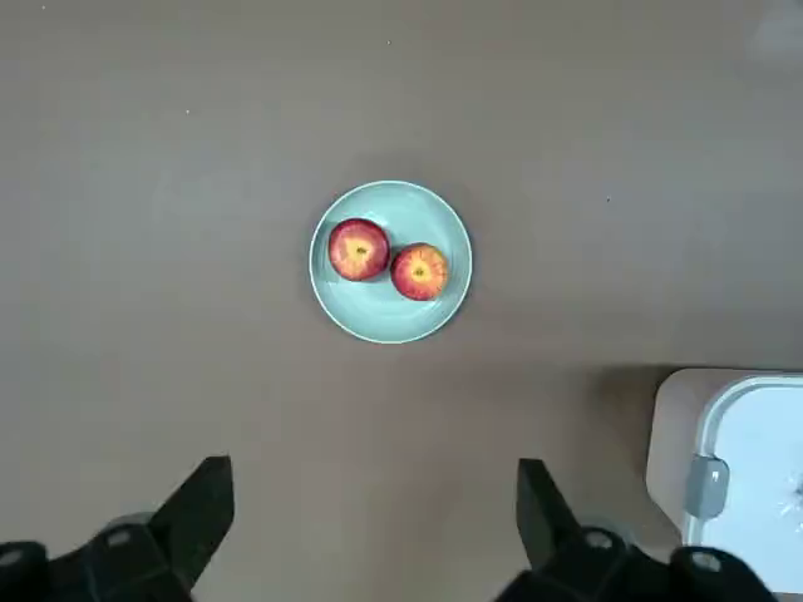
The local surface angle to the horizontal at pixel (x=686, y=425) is 79 deg.
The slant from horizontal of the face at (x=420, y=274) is 3 deg.
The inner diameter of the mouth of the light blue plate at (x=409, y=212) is 18.5 cm.
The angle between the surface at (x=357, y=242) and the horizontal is 5 deg.
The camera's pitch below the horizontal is 84 deg.
